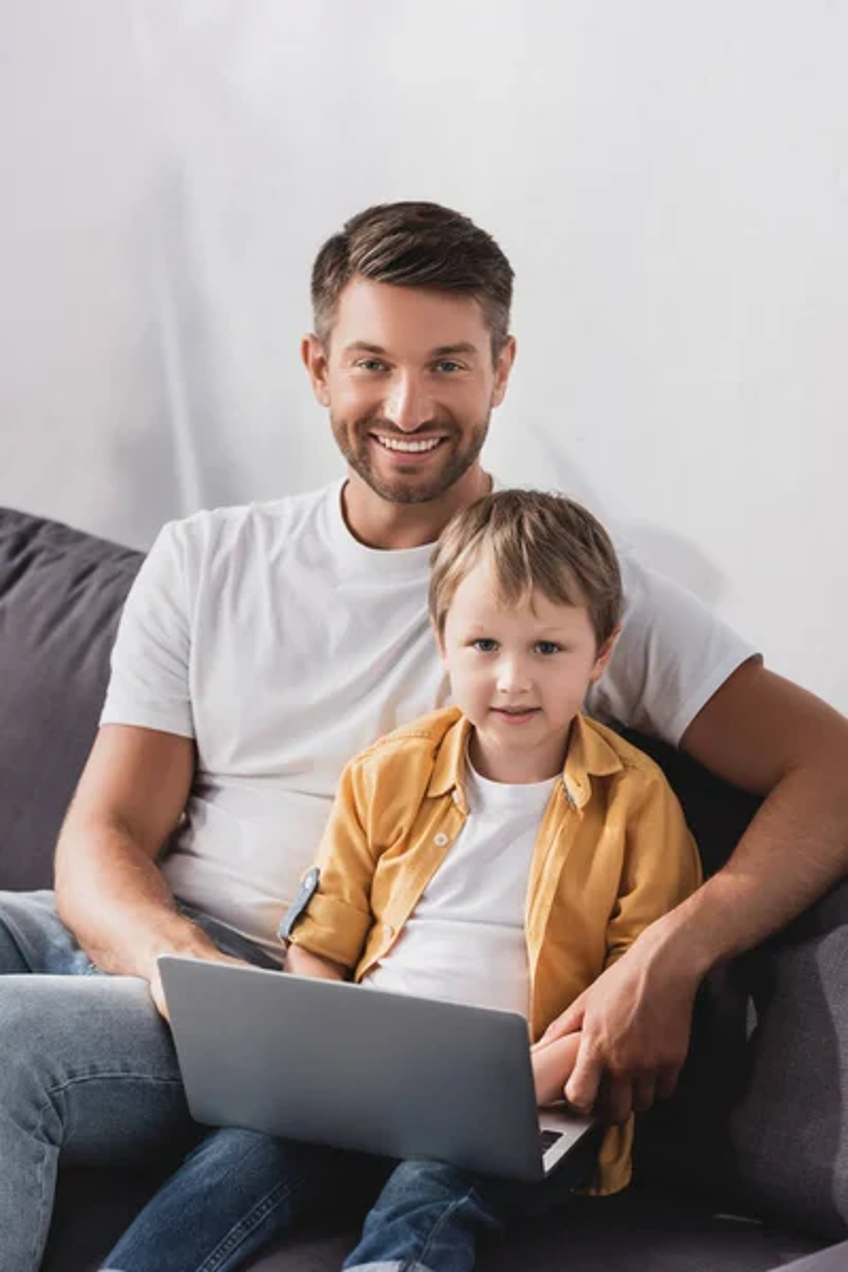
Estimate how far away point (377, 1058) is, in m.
2.160
